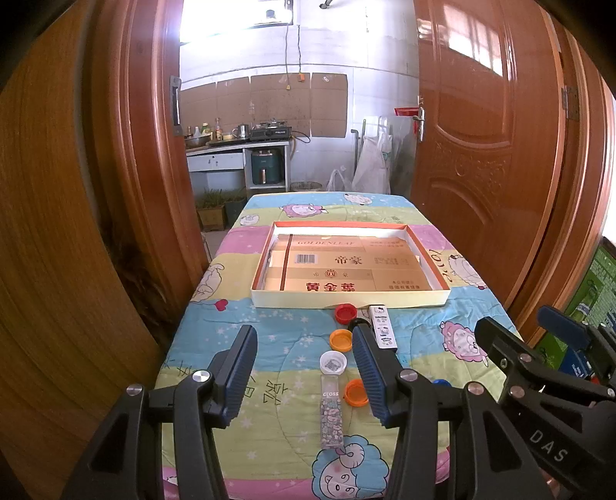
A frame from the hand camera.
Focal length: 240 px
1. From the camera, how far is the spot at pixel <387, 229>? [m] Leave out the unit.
0.50
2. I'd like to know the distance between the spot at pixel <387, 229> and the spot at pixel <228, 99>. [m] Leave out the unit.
2.14
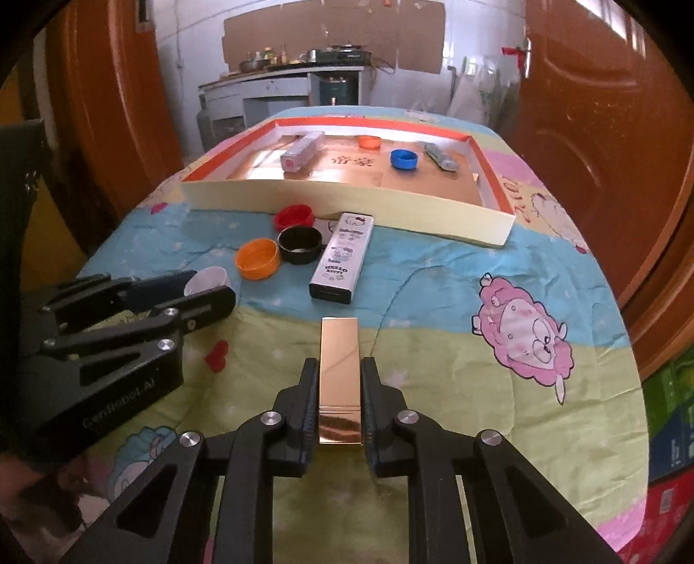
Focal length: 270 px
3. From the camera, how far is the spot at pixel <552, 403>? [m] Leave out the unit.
0.11
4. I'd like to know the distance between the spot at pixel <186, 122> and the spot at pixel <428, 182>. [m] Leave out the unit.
2.90
